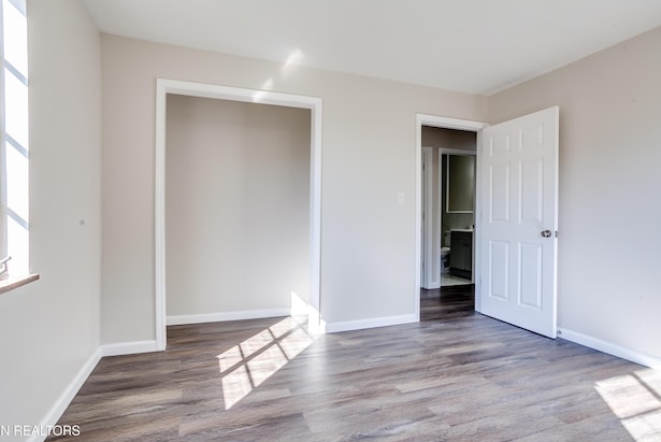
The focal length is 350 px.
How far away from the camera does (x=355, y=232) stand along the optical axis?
3354 mm

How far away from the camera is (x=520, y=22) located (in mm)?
2443

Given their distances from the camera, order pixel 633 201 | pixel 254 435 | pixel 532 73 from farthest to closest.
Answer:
pixel 532 73 > pixel 633 201 > pixel 254 435

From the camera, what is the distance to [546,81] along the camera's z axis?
10.9 ft

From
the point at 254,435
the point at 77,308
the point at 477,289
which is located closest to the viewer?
the point at 254,435

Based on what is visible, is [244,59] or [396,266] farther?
[396,266]

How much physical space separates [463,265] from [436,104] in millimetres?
3298

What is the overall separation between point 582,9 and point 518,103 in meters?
1.35

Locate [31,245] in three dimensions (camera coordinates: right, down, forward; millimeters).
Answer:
(-1366, 113, 1582)

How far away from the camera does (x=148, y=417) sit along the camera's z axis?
185 centimetres

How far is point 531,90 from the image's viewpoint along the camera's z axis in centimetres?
346

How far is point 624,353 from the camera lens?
2699 millimetres

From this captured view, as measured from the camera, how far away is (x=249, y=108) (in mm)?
3667

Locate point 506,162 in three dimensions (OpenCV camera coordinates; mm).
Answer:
(1798, -592, 3584)

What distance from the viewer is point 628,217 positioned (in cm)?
269

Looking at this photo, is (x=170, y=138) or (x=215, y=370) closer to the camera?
(x=215, y=370)

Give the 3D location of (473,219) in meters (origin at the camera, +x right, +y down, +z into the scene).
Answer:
(2.67, -0.02, 6.56)

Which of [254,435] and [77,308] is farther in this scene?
[77,308]

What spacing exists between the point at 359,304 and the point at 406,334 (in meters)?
0.51

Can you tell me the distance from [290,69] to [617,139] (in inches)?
107

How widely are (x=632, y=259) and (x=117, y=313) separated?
12.9ft

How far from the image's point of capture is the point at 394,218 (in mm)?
3521

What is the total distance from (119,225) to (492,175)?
357cm
